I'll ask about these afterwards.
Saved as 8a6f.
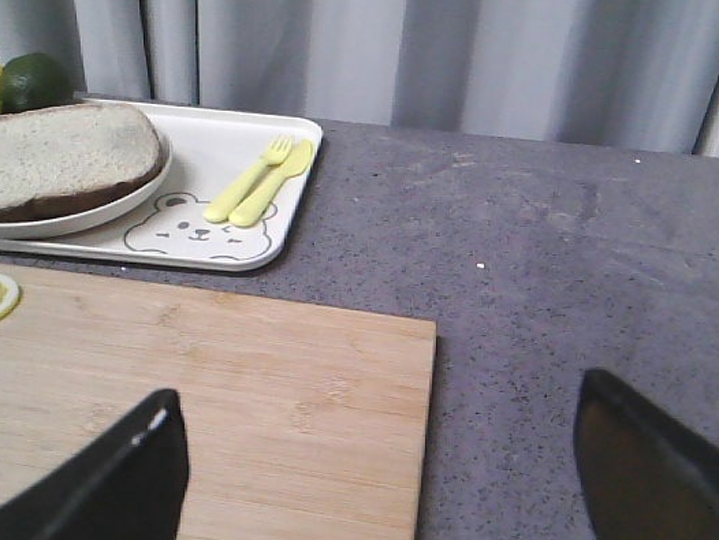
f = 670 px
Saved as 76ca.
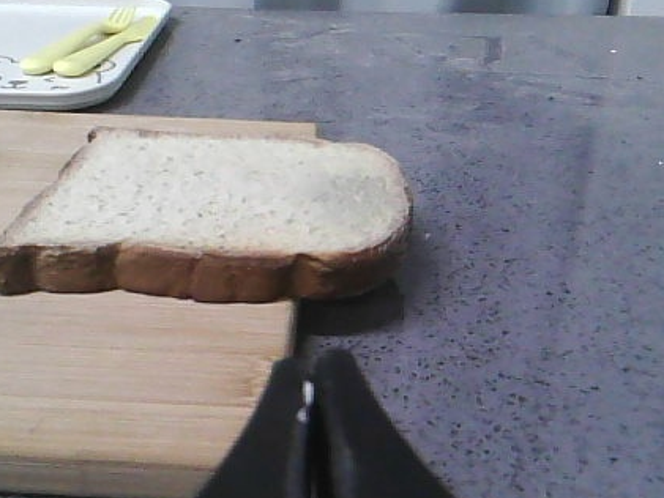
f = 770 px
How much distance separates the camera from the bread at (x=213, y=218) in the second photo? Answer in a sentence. Measured from the camera, the bread at (x=213, y=218) in the second photo is 27.5 centimeters away.
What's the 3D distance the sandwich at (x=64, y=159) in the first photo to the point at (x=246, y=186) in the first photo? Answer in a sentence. The actual distance between the sandwich at (x=64, y=159) in the first photo and the point at (x=246, y=186) in the first photo is close to 14.4 centimeters.
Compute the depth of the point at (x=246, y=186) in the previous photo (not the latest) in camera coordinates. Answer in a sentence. Seen from the camera, the point at (x=246, y=186) in the previous photo (not the latest) lies at a depth of 59.1 centimeters.
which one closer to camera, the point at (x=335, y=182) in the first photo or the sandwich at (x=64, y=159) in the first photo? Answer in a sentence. In the depth comparison of the point at (x=335, y=182) in the first photo and the sandwich at (x=64, y=159) in the first photo, the closer one is the sandwich at (x=64, y=159) in the first photo.
